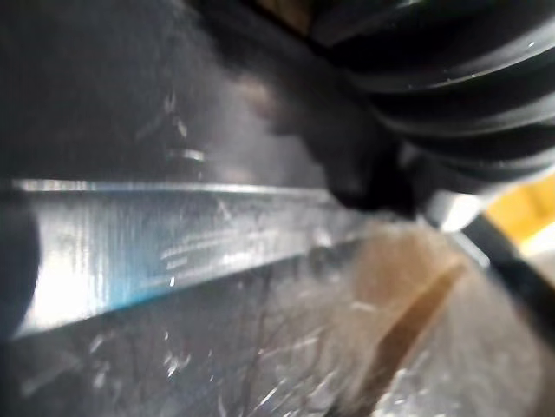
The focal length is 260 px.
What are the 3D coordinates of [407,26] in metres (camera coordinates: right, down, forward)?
(0.029, -0.046, 0.064)

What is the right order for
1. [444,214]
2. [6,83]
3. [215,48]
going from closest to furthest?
[6,83]
[215,48]
[444,214]

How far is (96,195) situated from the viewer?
0.053 metres

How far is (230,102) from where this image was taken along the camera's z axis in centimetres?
7.1

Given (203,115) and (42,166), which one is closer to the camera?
(42,166)

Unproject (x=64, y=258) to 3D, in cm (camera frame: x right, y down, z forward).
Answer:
(-4.1, 0.8, 4.9)

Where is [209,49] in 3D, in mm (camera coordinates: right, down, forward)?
(-18, -40, 63)

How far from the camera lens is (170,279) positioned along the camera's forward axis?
64 millimetres

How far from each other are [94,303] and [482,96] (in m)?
0.104

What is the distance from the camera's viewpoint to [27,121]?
0.043 meters

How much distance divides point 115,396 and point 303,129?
8.2 centimetres

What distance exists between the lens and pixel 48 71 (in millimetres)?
45

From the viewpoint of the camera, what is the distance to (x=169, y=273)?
2.52 inches

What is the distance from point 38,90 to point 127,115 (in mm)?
14

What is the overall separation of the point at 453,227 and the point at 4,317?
0.462 feet

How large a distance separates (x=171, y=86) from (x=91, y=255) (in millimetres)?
41

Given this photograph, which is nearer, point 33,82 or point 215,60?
point 33,82

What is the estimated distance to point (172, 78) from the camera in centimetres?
6.1

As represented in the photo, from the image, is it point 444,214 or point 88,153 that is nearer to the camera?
point 88,153

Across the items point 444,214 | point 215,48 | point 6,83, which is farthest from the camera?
point 444,214

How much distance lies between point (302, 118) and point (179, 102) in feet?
0.123

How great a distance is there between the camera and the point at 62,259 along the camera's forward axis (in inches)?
1.91

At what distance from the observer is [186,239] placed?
68 millimetres
